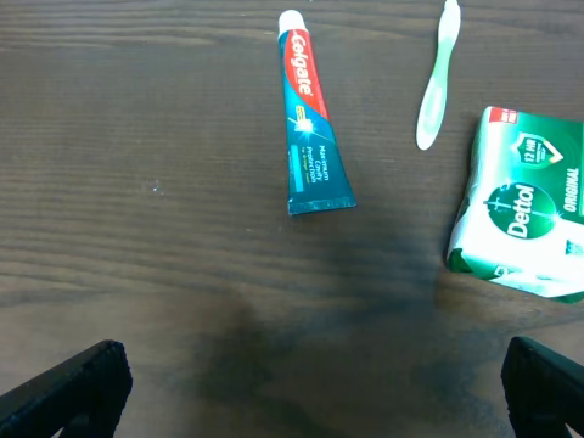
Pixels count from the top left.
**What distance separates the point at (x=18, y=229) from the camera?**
The camera is 221 millimetres from the point at (x=18, y=229).

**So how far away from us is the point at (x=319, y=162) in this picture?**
Approximately 207 millimetres.

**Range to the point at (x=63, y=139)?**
It's roughly 249 millimetres from the lens.

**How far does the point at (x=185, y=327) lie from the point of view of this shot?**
That's 185 millimetres.

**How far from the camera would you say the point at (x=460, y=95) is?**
It's 232 millimetres away.

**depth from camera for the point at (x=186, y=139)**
Maybe 239 millimetres.

